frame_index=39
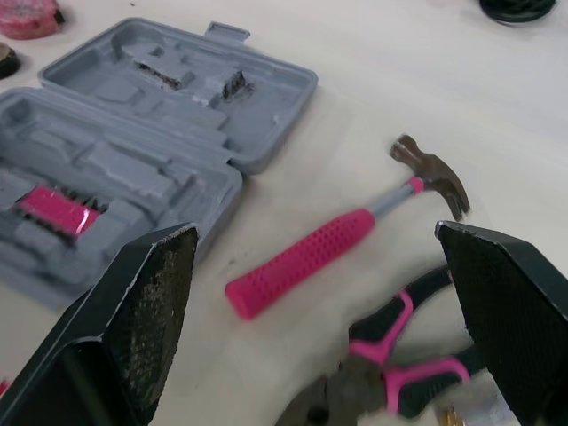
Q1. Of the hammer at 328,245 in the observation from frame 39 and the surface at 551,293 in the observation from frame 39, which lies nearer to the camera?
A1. the surface at 551,293 in the observation from frame 39

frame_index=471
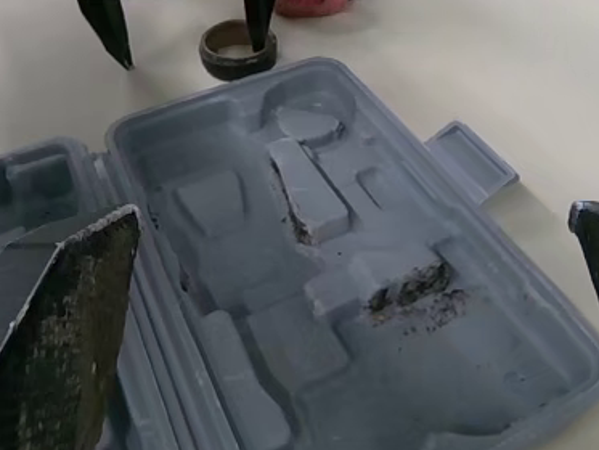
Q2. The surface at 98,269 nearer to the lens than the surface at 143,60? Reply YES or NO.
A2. YES

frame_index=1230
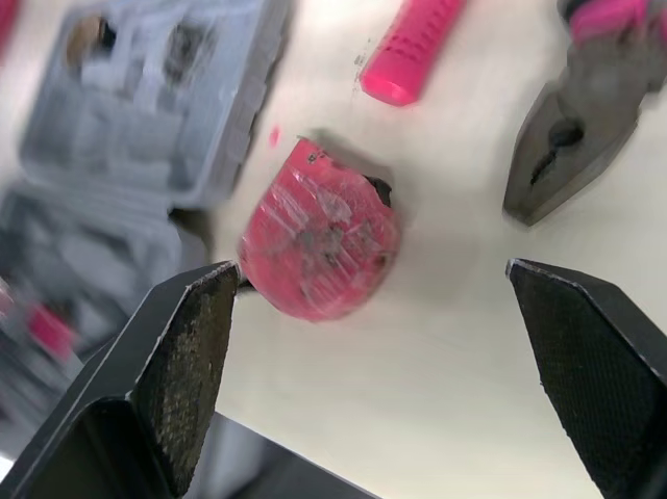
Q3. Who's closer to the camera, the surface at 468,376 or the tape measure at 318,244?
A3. the surface at 468,376

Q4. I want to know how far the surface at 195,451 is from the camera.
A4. 0.071 m

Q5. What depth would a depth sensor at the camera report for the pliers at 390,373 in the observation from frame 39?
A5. 0.165 m

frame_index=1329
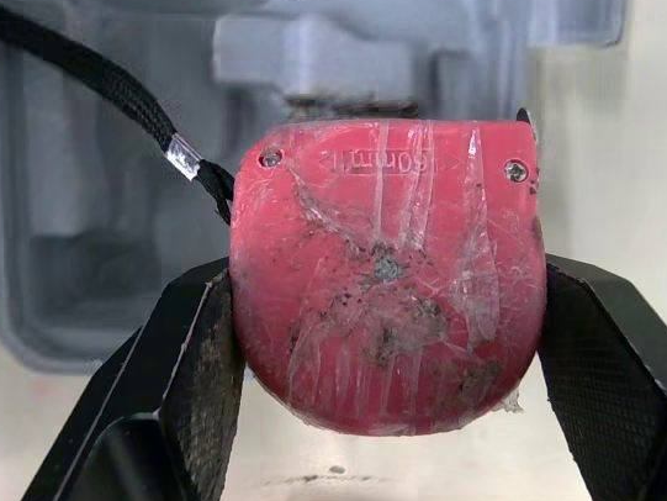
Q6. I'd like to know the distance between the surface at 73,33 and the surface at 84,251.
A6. 0.047 m

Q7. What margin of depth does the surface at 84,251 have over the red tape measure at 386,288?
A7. 0.031 m

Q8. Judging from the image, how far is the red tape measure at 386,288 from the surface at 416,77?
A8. 0.055 m

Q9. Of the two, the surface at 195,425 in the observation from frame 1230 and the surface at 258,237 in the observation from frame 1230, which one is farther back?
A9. the surface at 258,237 in the observation from frame 1230

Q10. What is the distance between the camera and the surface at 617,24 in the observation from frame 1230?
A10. 0.119 m

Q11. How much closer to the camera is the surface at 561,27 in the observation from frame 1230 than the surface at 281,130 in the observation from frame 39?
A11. 0.120 m

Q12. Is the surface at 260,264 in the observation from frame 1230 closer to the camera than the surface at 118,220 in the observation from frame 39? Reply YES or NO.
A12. YES

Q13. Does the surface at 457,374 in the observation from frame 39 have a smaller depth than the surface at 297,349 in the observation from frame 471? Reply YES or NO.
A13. YES

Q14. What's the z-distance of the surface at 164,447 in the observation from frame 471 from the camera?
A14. 0.187 m

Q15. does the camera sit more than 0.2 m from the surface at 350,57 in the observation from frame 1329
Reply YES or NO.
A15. NO

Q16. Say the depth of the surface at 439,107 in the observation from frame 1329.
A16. 0.111 m

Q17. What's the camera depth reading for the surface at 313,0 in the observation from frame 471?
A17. 0.355 m

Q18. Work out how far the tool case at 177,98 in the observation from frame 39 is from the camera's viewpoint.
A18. 0.284 m

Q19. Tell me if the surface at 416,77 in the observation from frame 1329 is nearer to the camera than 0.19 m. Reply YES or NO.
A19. YES

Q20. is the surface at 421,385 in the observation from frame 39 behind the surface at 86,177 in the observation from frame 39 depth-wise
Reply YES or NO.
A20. NO

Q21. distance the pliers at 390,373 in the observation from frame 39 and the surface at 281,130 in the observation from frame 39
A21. 0.173 m

